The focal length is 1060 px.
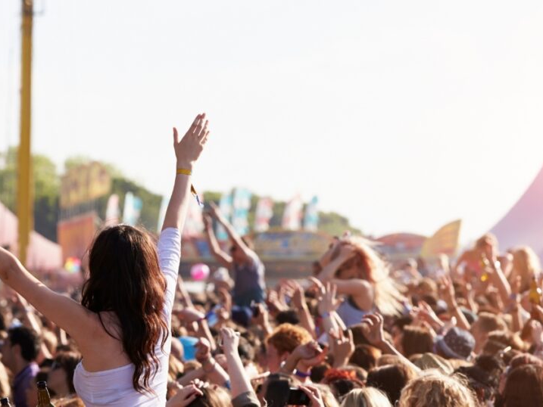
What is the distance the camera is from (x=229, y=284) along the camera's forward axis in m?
13.7

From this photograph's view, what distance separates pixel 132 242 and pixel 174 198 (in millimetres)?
393

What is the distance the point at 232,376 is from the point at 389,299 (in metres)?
3.92

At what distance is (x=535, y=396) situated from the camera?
4043mm

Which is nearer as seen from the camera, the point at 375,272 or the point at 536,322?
the point at 536,322

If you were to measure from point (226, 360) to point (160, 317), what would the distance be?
0.87m

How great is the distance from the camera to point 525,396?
4.06 metres

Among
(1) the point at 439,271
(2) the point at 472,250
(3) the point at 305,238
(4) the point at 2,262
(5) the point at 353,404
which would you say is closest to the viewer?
(4) the point at 2,262

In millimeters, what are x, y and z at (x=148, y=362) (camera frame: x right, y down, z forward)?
(-330, 427, 2832)

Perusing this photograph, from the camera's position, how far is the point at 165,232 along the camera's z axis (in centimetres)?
318

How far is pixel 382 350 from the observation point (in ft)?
17.9

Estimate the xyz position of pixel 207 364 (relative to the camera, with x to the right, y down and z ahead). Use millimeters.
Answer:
(-248, 626, 4119)

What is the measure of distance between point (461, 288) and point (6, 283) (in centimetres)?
772

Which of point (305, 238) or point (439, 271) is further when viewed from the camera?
point (305, 238)

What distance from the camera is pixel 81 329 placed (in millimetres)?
2772

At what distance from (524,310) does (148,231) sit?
5253 millimetres

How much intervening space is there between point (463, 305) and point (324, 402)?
18.8ft

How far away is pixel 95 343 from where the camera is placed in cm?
280

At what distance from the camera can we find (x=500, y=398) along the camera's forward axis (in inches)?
167

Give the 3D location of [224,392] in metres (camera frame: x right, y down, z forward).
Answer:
(-0.16, 0.63, 3.52)

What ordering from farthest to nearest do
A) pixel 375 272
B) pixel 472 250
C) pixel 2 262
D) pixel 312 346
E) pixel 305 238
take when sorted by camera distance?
1. pixel 305 238
2. pixel 472 250
3. pixel 375 272
4. pixel 312 346
5. pixel 2 262

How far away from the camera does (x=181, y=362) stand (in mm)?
5579
